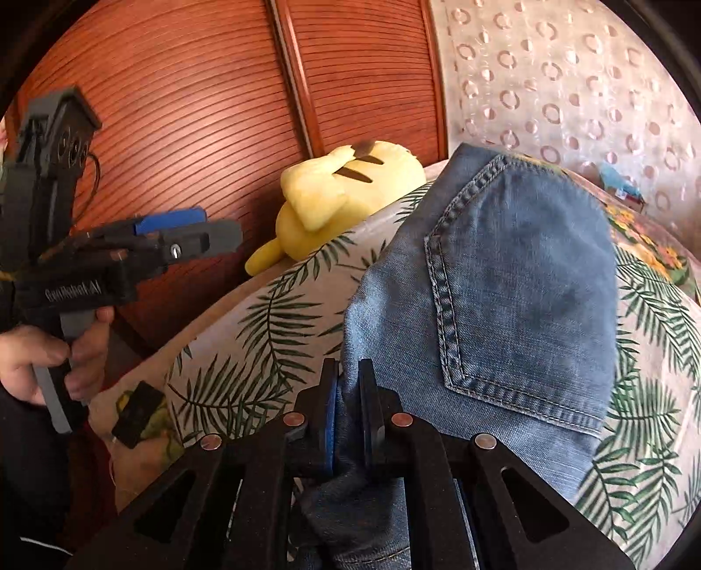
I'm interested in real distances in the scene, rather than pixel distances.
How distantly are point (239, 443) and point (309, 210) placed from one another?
1.416ft

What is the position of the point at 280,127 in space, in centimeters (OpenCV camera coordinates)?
(-16.0, -40.3, 52.6)

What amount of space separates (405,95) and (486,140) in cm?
127.1

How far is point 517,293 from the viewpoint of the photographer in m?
0.123

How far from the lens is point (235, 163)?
0.499m

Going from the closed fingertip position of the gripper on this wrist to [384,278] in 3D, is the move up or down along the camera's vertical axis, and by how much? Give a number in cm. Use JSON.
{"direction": "up", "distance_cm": 4.8}

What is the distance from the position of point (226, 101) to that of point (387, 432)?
2.050ft

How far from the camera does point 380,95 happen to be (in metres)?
0.613

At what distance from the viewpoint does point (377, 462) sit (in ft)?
0.221

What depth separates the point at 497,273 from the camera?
129 mm

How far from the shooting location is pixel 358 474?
0.078m

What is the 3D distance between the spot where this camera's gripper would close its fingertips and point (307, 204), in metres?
0.389

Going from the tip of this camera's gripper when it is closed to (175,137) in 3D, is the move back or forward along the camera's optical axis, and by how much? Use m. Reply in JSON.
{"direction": "forward", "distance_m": 0.249}

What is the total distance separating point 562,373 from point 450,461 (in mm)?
83

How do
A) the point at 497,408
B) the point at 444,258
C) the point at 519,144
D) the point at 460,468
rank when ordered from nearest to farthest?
the point at 460,468 → the point at 497,408 → the point at 444,258 → the point at 519,144

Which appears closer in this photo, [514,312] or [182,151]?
[514,312]

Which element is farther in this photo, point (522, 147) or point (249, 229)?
point (522, 147)

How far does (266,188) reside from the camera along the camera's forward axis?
0.581 m

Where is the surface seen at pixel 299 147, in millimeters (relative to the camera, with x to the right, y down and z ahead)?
(-123, -379, 589)

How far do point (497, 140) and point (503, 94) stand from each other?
1.181 feet

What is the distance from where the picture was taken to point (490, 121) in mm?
1390

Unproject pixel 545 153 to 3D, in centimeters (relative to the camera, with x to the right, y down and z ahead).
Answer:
(130.6, -97.2, 124.2)

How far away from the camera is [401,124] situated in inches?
28.79

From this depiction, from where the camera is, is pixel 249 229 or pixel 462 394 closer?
pixel 462 394

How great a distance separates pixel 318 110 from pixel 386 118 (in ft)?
0.842

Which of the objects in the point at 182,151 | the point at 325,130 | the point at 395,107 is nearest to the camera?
the point at 182,151

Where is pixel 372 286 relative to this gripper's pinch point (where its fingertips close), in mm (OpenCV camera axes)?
(11, -43, 9)
